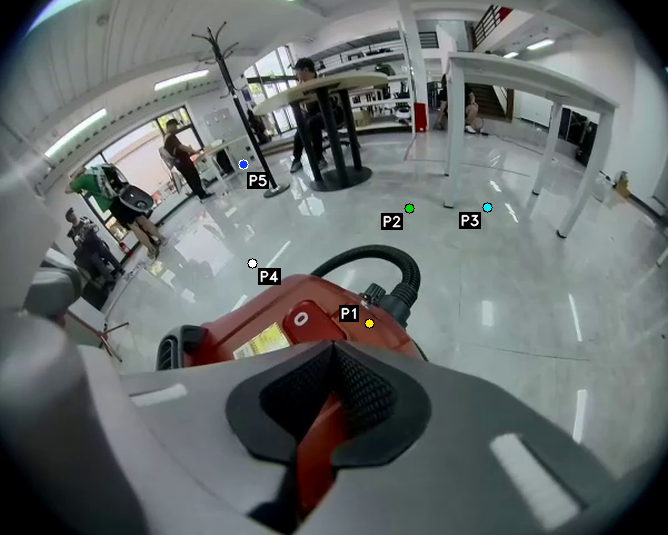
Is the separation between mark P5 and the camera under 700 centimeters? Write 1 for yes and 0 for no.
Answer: 1
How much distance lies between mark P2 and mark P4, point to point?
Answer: 89.0 centimeters
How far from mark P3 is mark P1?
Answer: 103.9 centimeters
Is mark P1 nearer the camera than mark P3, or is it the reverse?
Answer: Mark P1
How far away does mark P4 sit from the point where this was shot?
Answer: 85.7 centimeters
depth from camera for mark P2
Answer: 82.2 centimeters
